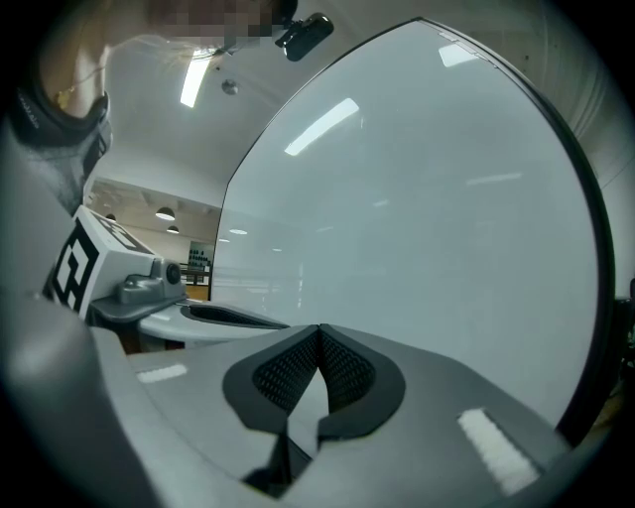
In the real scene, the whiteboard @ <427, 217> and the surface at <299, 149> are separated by 27 cm, point to point.
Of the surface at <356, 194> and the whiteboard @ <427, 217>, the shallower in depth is the whiteboard @ <427, 217>.
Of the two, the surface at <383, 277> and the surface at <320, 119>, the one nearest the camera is the surface at <383, 277>.
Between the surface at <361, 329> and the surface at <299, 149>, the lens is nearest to the surface at <361, 329>.
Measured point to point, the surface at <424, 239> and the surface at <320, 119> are 28 cm apart.
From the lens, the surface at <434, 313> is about 9 cm away.
